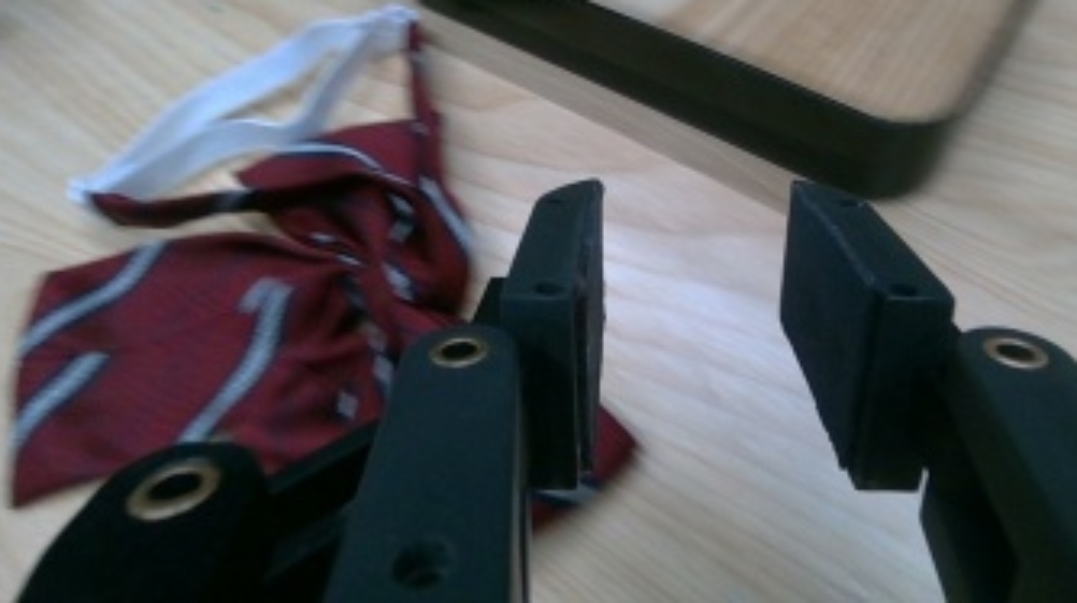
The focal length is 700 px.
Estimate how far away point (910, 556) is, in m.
0.133
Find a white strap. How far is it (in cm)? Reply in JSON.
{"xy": [195, 140], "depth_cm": 21.6}
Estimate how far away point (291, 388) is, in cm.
16.5
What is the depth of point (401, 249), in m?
0.175
